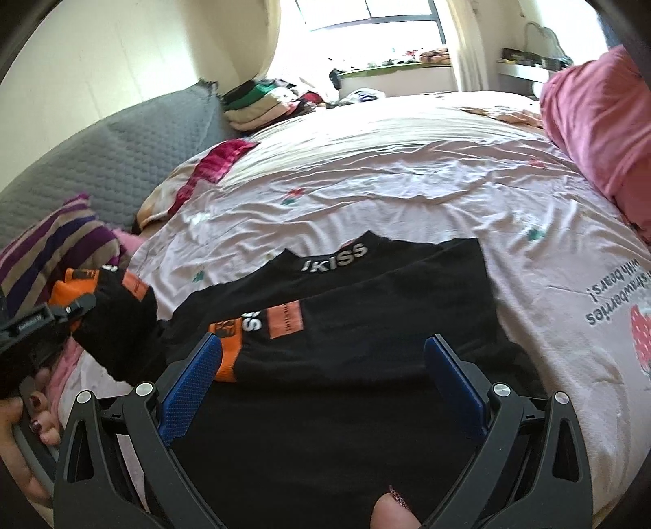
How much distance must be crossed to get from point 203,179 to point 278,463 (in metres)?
0.95

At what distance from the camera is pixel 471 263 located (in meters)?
0.26

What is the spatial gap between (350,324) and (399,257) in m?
0.12

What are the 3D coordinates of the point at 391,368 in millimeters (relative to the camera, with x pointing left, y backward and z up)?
(-63, -213, -94)

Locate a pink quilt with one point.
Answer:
(589, 121)

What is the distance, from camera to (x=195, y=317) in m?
0.33

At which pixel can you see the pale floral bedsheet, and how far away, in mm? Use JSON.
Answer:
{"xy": [407, 174], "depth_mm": 482}

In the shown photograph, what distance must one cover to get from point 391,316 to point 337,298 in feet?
0.24

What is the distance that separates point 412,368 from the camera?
0.20 metres

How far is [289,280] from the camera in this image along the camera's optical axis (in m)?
0.35

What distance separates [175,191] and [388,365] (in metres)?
0.95

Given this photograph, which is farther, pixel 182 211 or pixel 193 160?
pixel 193 160

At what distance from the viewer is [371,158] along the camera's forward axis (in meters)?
0.57

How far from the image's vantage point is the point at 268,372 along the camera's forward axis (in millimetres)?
228

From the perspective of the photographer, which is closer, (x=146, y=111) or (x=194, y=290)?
(x=194, y=290)

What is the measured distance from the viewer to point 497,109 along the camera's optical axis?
2.322ft

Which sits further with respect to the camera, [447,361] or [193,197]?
[193,197]

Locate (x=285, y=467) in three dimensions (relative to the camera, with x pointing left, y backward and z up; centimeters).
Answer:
(3.3, -16.2, -17.2)

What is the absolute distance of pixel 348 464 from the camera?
0.15 m
